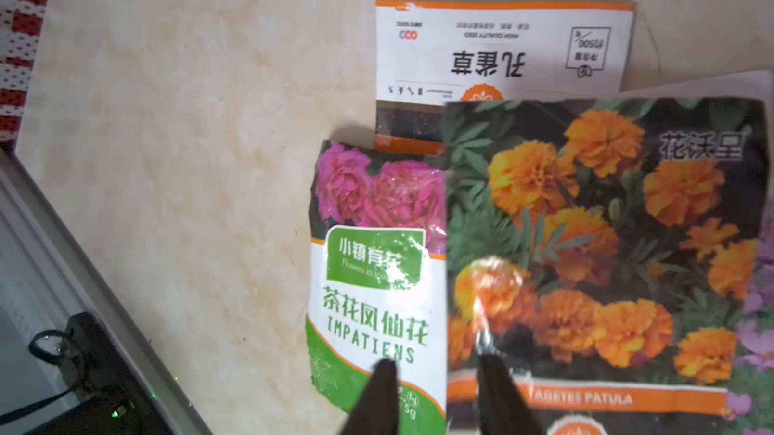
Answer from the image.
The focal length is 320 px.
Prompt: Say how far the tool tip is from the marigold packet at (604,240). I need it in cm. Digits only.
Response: 8.3

